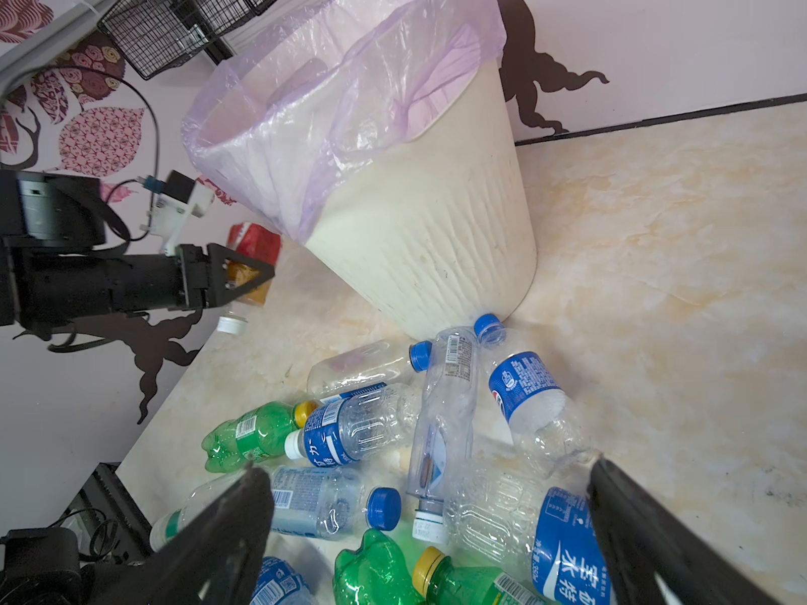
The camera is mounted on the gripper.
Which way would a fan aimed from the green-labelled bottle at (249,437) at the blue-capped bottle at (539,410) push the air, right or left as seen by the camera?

Right.

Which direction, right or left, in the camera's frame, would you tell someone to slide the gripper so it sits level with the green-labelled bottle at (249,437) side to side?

Left.

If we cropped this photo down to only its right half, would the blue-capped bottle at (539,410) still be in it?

Yes.

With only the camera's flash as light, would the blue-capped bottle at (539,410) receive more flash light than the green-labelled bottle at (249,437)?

Yes.

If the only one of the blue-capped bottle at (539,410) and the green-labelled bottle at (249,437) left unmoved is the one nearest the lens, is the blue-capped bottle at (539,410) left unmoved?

Yes.

